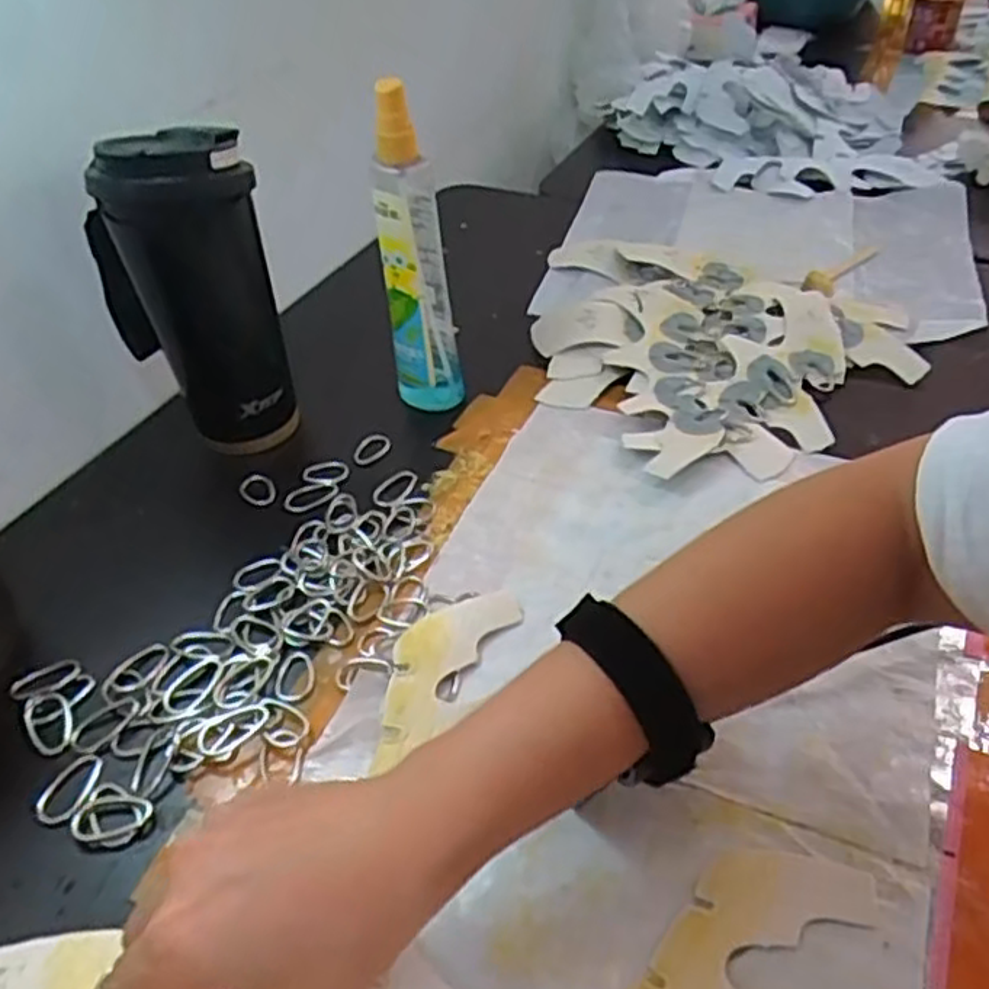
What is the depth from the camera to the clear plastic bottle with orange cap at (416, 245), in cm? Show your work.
Edges: (389, 76), (434, 412)
Actual size parallel to the image plane ≈ 21.7 cm
Apparent size = √((434 - 389)² + (412 - 76)²) = 339 px
Focal length ≈ 860 px
Depth = focal length × actual size / apparent size = 860 × 21.7 / 339 = 55.1 cm
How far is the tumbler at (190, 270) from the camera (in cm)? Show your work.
Edges: (163, 128), (222, 451)
Actual size parallel to the image plane ≈ 20.5 cm
Apparent size = √((222 - 163)² + (451 - 128)²) = 328 px
Depth = focal length × actual size / apparent size = 860 × 20.5 / 328 = 53.8 cm
